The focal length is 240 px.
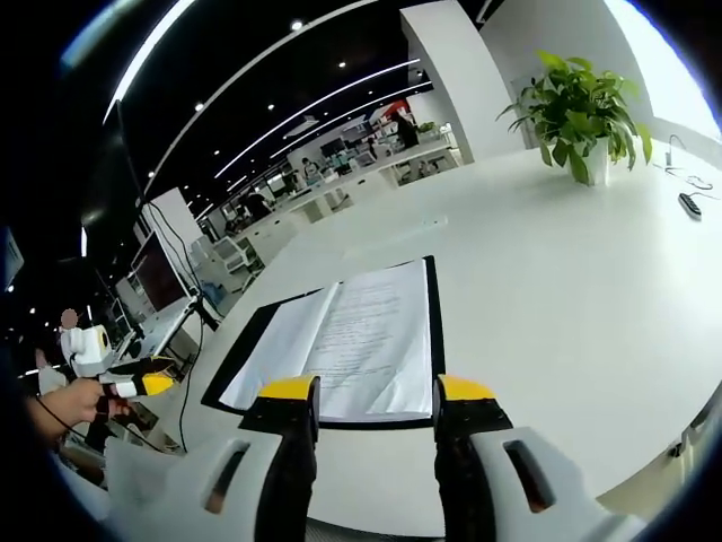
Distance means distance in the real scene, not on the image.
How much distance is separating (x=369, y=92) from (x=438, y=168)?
3.538 m

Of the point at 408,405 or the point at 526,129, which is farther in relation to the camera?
the point at 526,129

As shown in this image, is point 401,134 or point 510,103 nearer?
point 510,103

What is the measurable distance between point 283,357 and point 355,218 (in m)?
0.670

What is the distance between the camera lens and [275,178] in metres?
5.347

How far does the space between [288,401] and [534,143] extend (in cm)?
379.4

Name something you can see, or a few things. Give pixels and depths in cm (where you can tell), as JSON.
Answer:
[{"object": "folder", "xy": [361, 329], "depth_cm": 34.7}, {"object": "potted plant", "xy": [581, 112]}]

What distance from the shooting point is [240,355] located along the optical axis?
453 millimetres

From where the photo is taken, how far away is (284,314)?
0.514 metres

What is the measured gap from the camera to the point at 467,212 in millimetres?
542

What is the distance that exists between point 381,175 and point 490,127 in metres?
1.413

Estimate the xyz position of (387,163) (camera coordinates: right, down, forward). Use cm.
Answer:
(19.0, -125.7, 244.6)

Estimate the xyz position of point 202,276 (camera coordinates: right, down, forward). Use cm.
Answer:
(-288.3, 0.3, 335.8)

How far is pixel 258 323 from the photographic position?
541mm

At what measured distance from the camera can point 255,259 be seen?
310.7 cm

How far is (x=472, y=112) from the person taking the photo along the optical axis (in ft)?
6.576

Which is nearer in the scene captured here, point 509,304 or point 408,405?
point 408,405

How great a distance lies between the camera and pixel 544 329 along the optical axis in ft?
0.703
